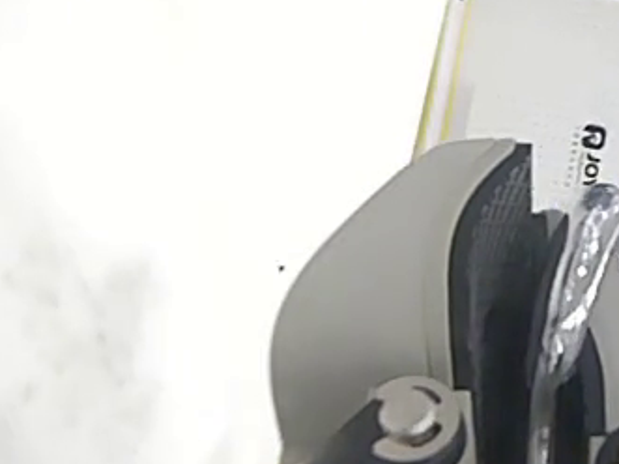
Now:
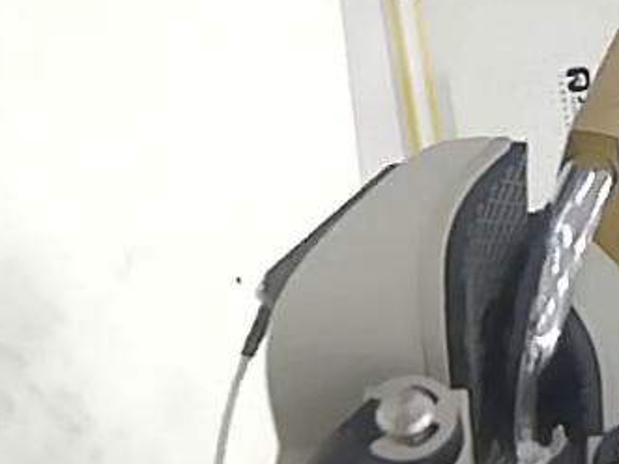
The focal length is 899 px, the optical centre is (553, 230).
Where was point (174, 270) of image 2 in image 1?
[251, 248]
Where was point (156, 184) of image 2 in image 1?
[264, 165]
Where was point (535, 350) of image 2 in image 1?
moved
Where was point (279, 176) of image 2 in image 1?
[352, 178]
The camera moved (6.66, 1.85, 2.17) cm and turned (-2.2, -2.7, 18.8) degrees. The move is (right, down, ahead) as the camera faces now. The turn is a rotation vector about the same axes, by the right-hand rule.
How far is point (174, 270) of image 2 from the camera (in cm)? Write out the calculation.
Match in image 1: (251, 248)
Lens distortion: small
Corrected for the turn = (251, 248) rotated by (2.2, 2.7, -18.8) degrees = (313, 302)
Disparity in x = 313 − 174 = 139 px
Pixels from centre = 313 − 553 = -240 px
Depth = (focal length × move right − pixels from centre × move ahead) / disparity = (899 × 6.66 − (-240) × 2.17) / 139 = (5987.34 − (-520.8)) / 139 = 6508.14 / 139 = 46.8 cm
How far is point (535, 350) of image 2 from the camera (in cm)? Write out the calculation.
Match in image 1: it moved, so can't triangulate
Depth ≈ 10.9 cm
